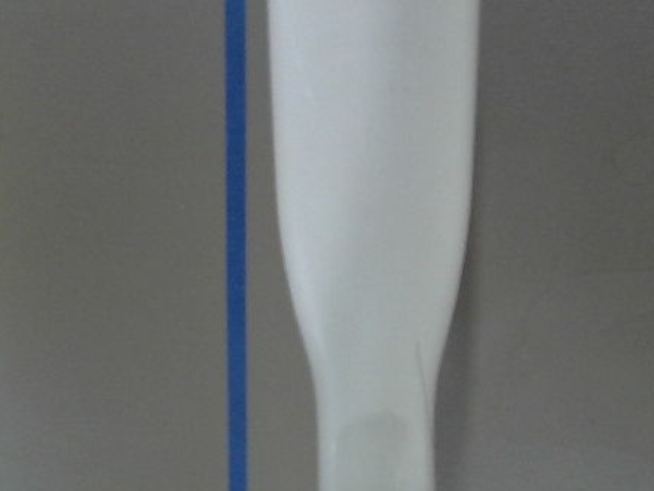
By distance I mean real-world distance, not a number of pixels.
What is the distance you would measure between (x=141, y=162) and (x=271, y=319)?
9.7 centimetres

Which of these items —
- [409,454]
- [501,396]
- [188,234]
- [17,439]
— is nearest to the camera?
[409,454]

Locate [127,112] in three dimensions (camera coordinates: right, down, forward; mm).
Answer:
(-94, -63, 327)

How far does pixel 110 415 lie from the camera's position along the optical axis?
0.35m

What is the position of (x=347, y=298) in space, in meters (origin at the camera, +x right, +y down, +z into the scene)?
(0.006, 0.016, 0.204)

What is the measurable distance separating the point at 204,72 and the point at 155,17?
0.04m

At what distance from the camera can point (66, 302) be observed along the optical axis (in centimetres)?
35.5

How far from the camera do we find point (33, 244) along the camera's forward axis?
35.7 centimetres

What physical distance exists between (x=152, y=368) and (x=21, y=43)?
17.3 cm

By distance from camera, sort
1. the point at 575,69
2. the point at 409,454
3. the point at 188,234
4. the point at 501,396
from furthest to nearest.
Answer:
the point at 188,234 → the point at 501,396 → the point at 575,69 → the point at 409,454

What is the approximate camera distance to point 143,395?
0.34m

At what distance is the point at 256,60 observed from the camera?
0.984 ft

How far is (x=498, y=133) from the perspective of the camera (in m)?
0.27

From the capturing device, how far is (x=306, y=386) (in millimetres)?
312

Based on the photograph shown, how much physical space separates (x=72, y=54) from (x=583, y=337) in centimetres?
26.4

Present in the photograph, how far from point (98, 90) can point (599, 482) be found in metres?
0.28

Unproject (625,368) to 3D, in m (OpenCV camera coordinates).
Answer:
(0.114, 0.047, 0.263)

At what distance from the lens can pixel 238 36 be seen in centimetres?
30.1

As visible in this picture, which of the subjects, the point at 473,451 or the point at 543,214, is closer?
the point at 543,214

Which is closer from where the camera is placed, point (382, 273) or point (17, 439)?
point (382, 273)

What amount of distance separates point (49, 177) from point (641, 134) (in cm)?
27.1

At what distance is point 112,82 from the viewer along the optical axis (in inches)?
12.88

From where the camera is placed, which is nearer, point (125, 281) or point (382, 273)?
point (382, 273)
